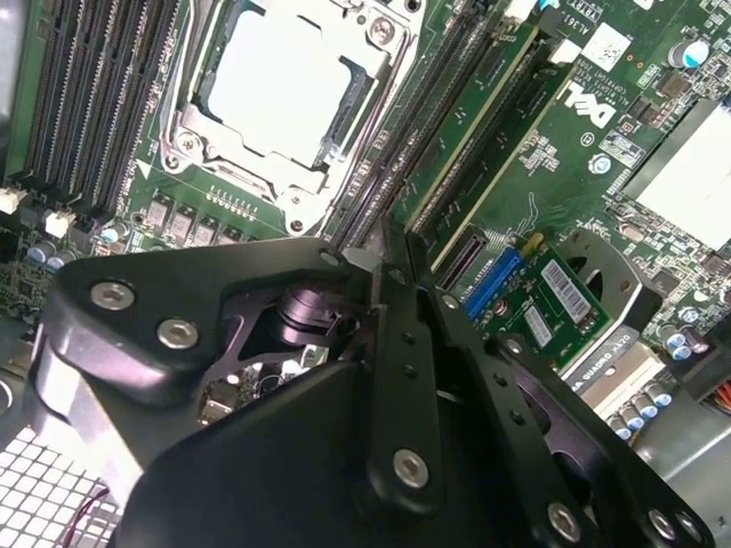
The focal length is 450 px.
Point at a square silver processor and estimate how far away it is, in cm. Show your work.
Pixel: (305, 77)
Edge pixels: (206, 41), (376, 128)
Span in the image = sqrt((376 - 206)**2 + (128 - 41)**2) = 191 px
True span ~ 6.7 cm
Distance = focal length * true span / span in the image = 450 * 6.7 / 191 = 15.8 cm
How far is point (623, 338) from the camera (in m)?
0.13
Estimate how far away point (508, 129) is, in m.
0.16
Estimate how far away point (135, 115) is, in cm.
17.5
